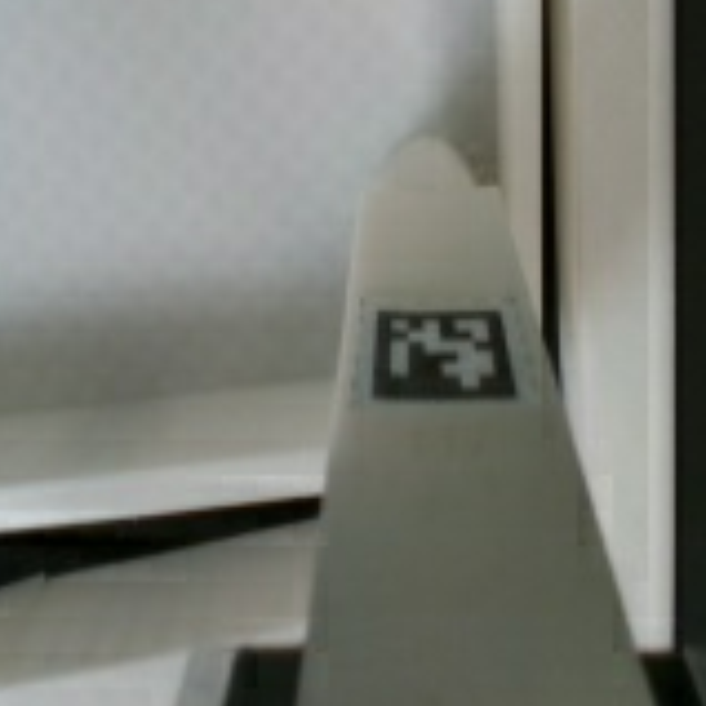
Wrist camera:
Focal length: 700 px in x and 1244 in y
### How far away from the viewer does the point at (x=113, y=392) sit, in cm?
20.0

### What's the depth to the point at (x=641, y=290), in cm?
15.7

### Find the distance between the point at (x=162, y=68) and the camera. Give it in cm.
18.0

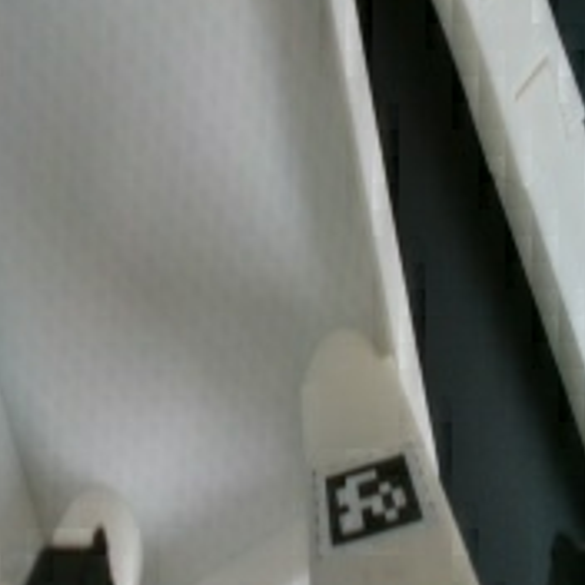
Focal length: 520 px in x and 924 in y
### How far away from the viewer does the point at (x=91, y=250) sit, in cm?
19.2

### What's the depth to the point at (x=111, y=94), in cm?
18.5

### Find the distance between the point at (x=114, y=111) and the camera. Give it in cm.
18.5

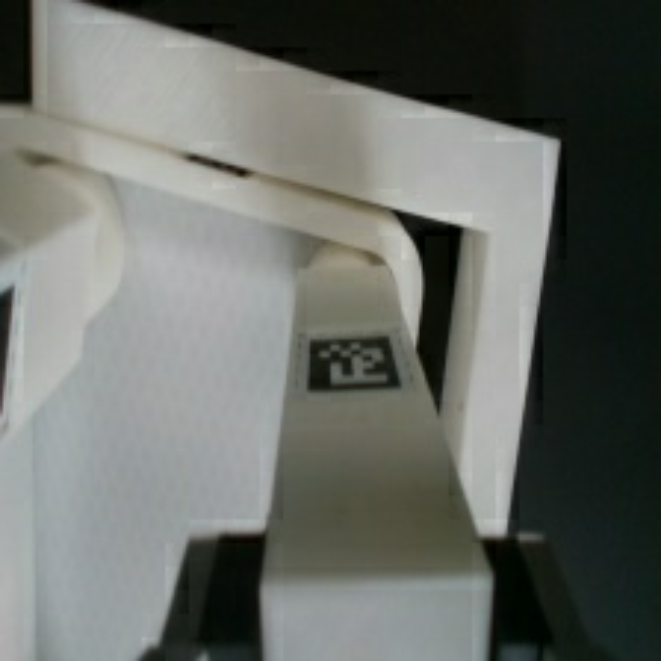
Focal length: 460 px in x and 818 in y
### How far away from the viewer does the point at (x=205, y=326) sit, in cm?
18.9

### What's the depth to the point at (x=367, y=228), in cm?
16.1

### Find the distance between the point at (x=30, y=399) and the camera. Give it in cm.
13.3

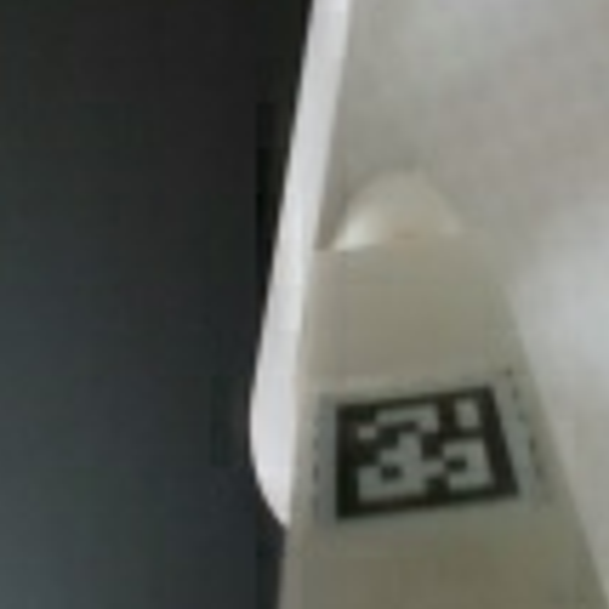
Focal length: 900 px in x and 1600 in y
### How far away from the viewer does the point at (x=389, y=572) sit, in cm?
9.2

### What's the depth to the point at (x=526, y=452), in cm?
10.5

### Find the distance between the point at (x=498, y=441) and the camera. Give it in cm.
10.8

